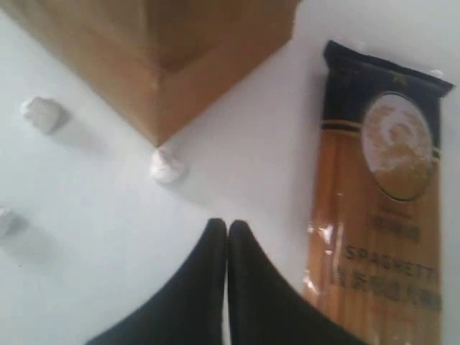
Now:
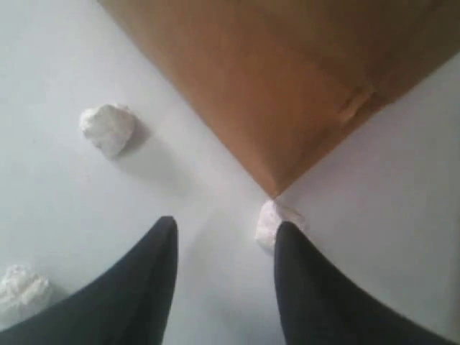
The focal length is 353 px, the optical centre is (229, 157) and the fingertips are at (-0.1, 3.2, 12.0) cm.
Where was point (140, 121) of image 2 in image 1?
[63, 108]
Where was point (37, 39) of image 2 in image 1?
out of view
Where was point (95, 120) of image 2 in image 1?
[30, 107]
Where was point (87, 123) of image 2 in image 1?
[25, 110]
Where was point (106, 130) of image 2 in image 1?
[39, 114]
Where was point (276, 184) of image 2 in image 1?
[153, 135]
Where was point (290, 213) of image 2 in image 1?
[171, 157]
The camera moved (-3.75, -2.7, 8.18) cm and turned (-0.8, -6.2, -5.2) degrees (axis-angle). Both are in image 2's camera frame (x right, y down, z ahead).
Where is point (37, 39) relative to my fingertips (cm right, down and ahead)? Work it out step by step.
Match in image 1: out of view, so can't triangulate
Depth by eye ≈ 15.5 cm
Right of the camera ≈ -8.3 cm
Down from the camera ≈ -5.1 cm
From the fingertips = (right, down, depth) − fingertips = (-8.3, -5.1, 15.5) − (-0.1, 3.2, 12.0) = (-8.2, -8.3, 3.5) cm
If I closed now, would that point be between the fingertips? no
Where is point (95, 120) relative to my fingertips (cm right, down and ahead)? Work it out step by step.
Match in image 1: (30, 107)
Lens distortion: small
With the camera's turn undone = (30, 107) rotated by (0.8, 6.2, 5.2) degrees = (82, 89)
Parallax in y = 89 − 120 = -31 px
Pixels from centre = 89 − 157 = -68 px
Depth = (focal length × move down − pixels from centre × move ahead) ÷ parallax = (353 × (-2.7) − (-68) × 8.18) ÷ (-31) = (-953.1 − (-556.24)) ÷ (-31) = -396.86 ÷ (-31) = 12.8 cm
Right of the camera = (x − centre x) × depth ÷ focal length = (95 − 229) × 12.8 ÷ 353 = -4.9 cm
Down from the camera = (y − centre y) × depth ÷ focal length = (120 − 157) × 12.8 ÷ 353 = -1.3 cm
From the fingertips = (right, down, depth) − fingertips = (-4.9, -1.3, 12.8) − (-0.1, 3.2, 12.0) = (-4.8, -4.5, 0.8) cm
If I closed now, would that point be between the fingertips? no
